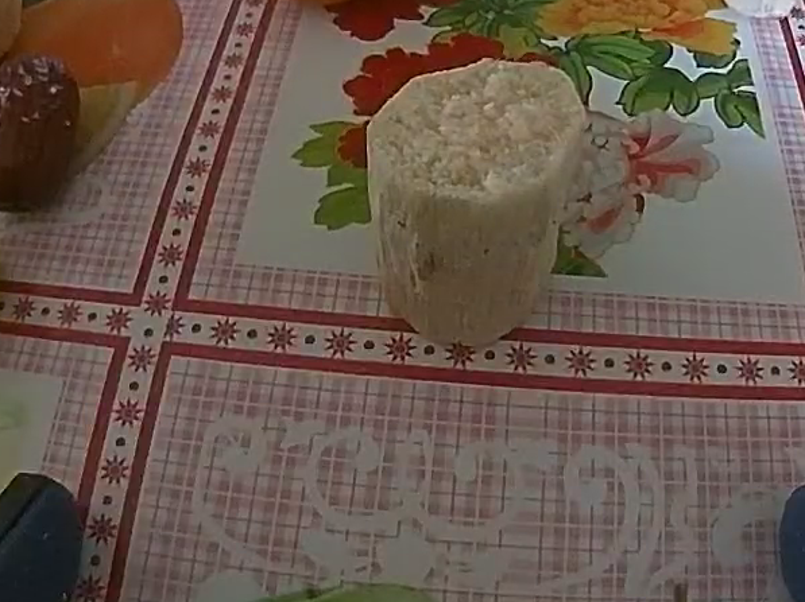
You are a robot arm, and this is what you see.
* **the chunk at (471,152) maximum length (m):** 0.04
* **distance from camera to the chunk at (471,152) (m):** 0.10
